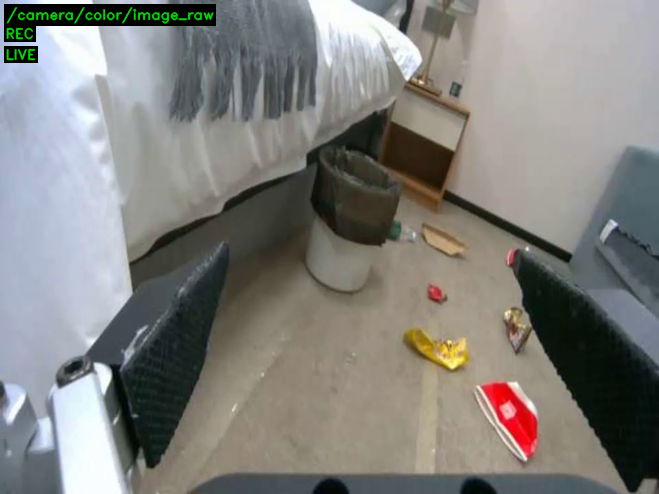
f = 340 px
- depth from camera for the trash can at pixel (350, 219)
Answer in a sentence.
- The trash can at pixel (350, 219) sits 871 millimetres from the camera.
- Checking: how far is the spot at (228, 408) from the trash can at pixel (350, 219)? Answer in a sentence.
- The estimated distance from the trash can at pixel (350, 219) to the spot at (228, 408) is 458 millimetres.
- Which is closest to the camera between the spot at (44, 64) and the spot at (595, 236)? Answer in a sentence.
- From the camera's viewpoint, the closer of the spot at (44, 64) and the spot at (595, 236) is the spot at (44, 64).
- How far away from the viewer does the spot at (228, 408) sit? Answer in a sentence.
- The spot at (228, 408) sits 575 millimetres from the camera.
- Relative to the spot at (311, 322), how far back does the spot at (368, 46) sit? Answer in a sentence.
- Behind the spot at (311, 322), at a greater camera distance, sits the spot at (368, 46), by 353 millimetres.
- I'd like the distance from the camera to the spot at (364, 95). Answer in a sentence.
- The estimated depth of the spot at (364, 95) from the camera is 1208 millimetres.
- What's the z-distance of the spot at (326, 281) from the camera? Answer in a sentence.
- Measured from the camera, the spot at (326, 281) is 957 millimetres away.
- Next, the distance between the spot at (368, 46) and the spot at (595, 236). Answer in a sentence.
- The vector from the spot at (368, 46) to the spot at (595, 236) has a length of 1431 millimetres.
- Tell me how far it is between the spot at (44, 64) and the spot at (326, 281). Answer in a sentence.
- distance from the spot at (44, 64) to the spot at (326, 281) is roughly 754 millimetres
